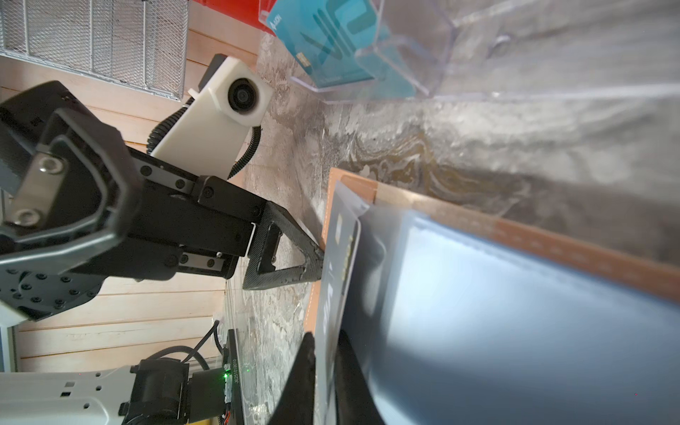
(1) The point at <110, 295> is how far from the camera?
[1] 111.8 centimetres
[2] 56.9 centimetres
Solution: [2]
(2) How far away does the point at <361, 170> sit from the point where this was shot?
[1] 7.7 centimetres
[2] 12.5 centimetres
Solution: [2]
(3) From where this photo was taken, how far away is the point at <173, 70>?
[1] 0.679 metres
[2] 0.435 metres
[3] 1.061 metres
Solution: [2]
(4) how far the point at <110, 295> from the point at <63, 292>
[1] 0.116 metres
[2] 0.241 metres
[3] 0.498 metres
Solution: [3]
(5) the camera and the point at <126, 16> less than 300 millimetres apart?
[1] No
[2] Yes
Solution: [1]
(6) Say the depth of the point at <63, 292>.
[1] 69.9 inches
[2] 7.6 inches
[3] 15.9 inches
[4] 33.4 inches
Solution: [2]
